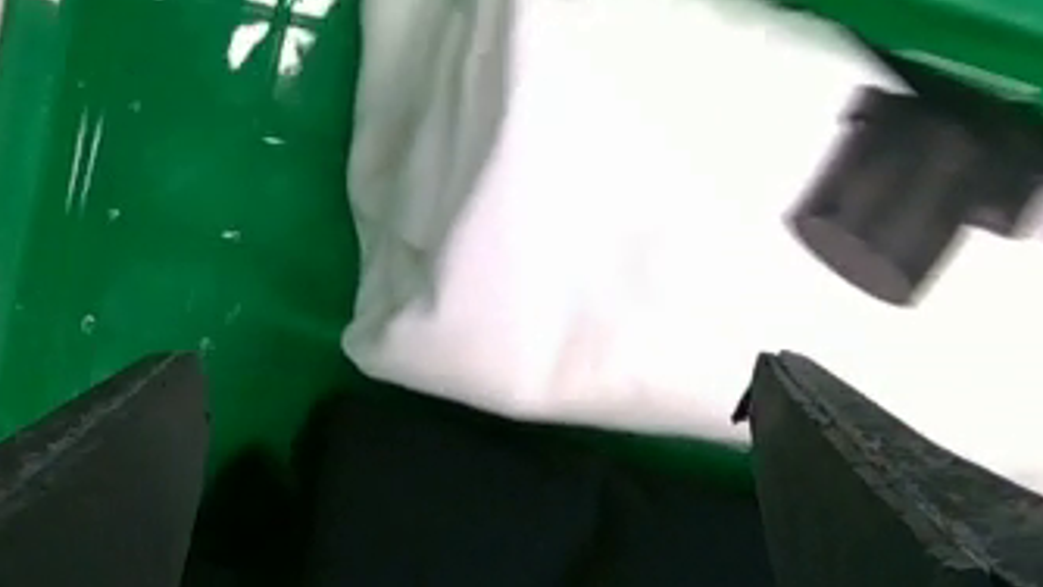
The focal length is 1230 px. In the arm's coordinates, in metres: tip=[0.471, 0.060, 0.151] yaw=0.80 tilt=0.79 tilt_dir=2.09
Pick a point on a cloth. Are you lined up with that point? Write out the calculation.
Cloth: pixel (594, 129)
Where the gripper would land if it went straight down: (352, 245)
Offset right in the image ≈ 0.043 m
Offset up in the image ≈ 0.026 m
Image right, in the arm's axes = (cos(yaw), sin(yaw)) = (cos(0.80), sin(0.80)) = (0.697, 0.717)
Image up, in the arm's axes = (-sin(yaw), cos(yaw)) = (-0.717, 0.697)
Move = offset right × image right + offset up × image up = 0.043 × (0.697, 0.717) + 0.026 × (-0.717, 0.697) = (0.011, 0.049) m
Goal = tip + move = (0.471, 0.060) + (0.011, 0.049) = (0.482, 0.109) m
Distance to move = √(0.011² + 0.049²) = 0.050 m
Lined up (within 0.02 m)? 0.050 ≥ 0.02, so no
